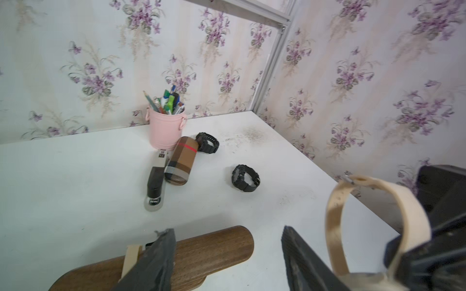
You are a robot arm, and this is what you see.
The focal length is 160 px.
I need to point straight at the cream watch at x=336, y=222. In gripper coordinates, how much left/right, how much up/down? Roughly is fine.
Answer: It's 3 inches to the right and 1 inch down.
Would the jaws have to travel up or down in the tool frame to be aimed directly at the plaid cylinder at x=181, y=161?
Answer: Shift down.
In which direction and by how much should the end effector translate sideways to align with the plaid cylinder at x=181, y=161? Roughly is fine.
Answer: 5 inches to the left, roughly.
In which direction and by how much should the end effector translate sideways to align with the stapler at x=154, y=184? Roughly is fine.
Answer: 6 inches to the left, roughly.
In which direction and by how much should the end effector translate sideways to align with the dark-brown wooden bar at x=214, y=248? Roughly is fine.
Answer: 1 inch to the left, roughly.
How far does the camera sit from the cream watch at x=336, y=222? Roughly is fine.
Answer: 5 inches from the camera.
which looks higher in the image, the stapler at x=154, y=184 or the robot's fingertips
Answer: The stapler at x=154, y=184 is higher in the image.
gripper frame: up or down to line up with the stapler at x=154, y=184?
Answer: To aim directly at the stapler at x=154, y=184, the end effector must shift, in its own frame, down.
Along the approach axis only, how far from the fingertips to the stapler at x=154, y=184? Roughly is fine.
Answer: I'd say 8 inches.
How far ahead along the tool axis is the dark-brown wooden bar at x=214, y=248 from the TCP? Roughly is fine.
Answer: Around 4 inches forward.
